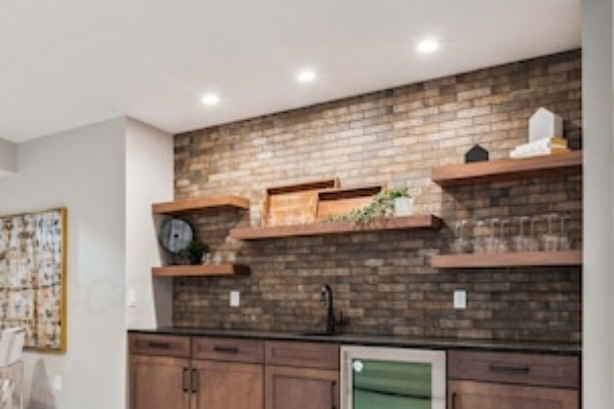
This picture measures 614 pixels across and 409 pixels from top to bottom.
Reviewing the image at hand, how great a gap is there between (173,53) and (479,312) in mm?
2587

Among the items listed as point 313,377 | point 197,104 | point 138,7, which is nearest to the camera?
point 138,7

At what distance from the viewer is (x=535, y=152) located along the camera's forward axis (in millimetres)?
3852

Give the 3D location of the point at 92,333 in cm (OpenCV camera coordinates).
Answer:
(-183, 108, 466)

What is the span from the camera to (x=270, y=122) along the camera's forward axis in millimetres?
5034

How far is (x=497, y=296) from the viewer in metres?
4.11

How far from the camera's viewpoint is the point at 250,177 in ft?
16.5

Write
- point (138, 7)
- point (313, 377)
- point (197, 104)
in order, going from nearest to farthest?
point (138, 7) < point (313, 377) < point (197, 104)

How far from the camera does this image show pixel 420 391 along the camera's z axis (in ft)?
11.6

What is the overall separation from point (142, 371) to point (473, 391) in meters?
2.45

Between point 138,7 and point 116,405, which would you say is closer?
point 138,7

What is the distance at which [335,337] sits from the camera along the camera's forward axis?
4.00 metres

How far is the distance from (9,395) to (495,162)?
3.77 meters

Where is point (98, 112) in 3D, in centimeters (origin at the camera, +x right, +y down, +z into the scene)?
(-170, -75, 467)

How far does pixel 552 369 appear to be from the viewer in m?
3.32

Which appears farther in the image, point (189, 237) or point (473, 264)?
point (189, 237)

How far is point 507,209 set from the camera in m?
4.20

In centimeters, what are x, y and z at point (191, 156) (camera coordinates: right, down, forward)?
(-106, -42, 531)

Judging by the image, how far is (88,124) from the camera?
4949 millimetres

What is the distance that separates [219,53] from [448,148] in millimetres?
1700

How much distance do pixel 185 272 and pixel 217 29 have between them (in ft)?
6.66

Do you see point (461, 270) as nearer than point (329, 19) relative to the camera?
No

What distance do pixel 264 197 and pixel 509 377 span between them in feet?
7.43
